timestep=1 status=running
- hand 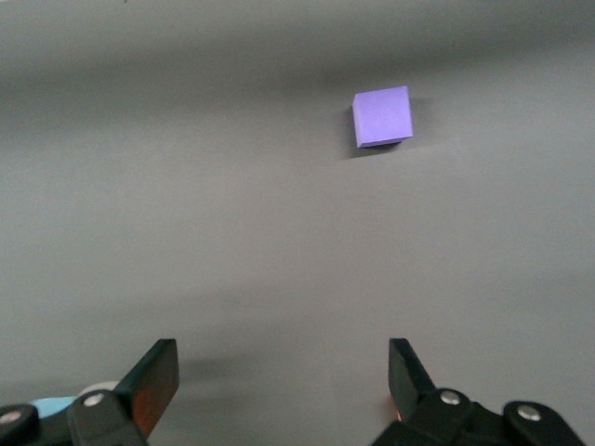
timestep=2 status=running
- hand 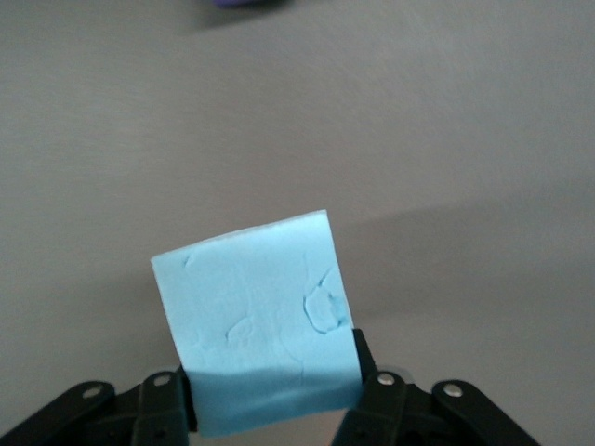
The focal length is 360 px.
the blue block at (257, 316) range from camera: 113mm
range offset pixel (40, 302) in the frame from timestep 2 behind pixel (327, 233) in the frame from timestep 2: 174mm
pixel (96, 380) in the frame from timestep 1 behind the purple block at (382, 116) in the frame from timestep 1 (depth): 128mm
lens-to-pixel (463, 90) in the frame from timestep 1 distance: 474mm
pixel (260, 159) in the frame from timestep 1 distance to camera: 503mm
